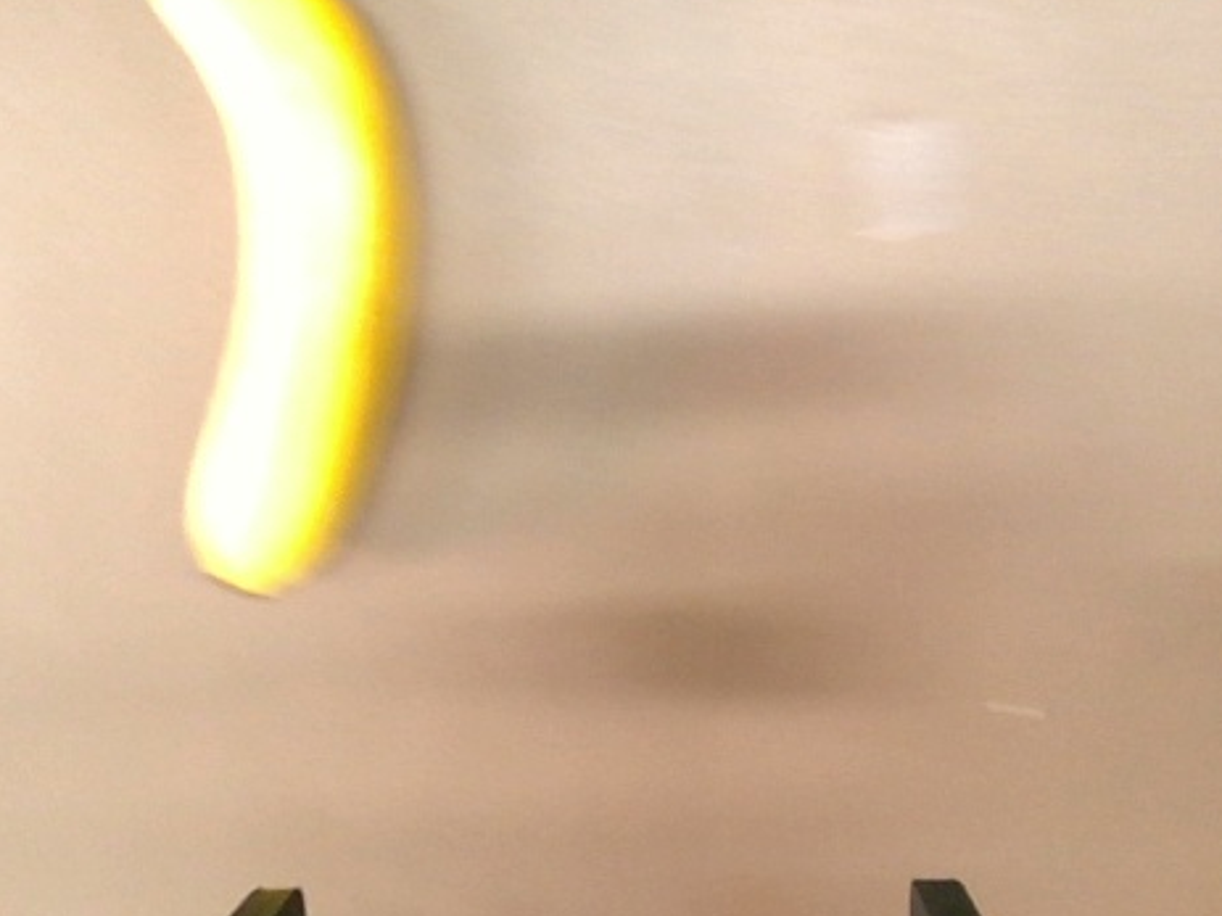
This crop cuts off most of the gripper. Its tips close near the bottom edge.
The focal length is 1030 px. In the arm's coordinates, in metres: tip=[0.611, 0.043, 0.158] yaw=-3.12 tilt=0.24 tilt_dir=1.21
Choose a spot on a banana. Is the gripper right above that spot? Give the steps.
Banana: pixel (281, 48)
Where the gripper would land: (690, 562)
Gap right in the picture: about -0.102 m
Gap up in the picture: about 0.148 m
Picture right, in the arm's axes = (cos(yaw), sin(yaw)) = (cos(-3.12), sin(-3.12)) = (-1.000, -0.022)
Picture up, in the arm's axes = (-sin(yaw), cos(yaw)) = (0.022, -1.000)
Move = gap right * picture right + gap up * picture up = -0.102 * (-1.000, -0.022) + 0.148 * (0.022, -1.000) = (0.105, -0.146) m
New position = tip + move = (0.611, 0.043) + (0.105, -0.146) = (0.716, -0.103) m
Length of the move = sqrt(0.105^2 + (-0.146)^2) = 0.180 m
Lined up (within 0.02 m)? 0.180 >= 0.02, so no
